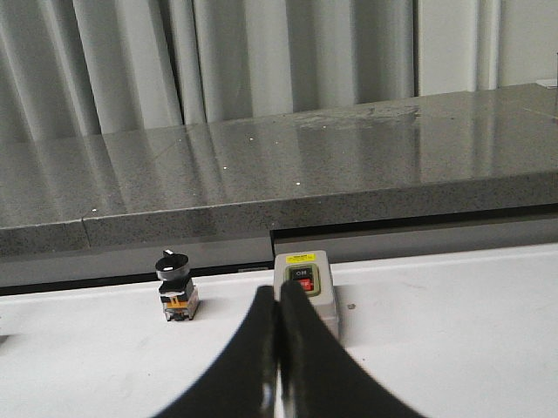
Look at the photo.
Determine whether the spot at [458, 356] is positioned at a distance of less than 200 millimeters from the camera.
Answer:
No
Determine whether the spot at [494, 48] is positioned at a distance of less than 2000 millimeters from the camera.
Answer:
Yes
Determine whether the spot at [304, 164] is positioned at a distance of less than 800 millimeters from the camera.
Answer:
Yes
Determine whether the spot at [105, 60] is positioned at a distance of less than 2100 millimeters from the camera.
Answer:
Yes
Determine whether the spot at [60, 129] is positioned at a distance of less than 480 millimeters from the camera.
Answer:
No
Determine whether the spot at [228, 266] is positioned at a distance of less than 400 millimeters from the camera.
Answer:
No
